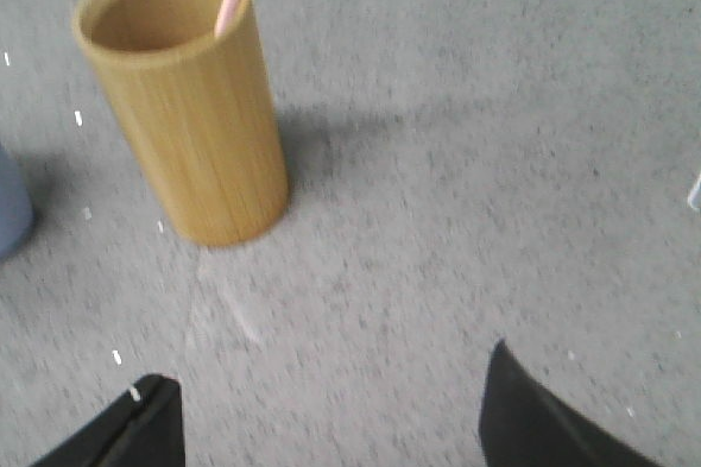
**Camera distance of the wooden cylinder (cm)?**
25.7

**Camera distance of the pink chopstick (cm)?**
25.6

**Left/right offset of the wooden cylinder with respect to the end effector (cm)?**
6.1 left

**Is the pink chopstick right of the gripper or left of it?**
left

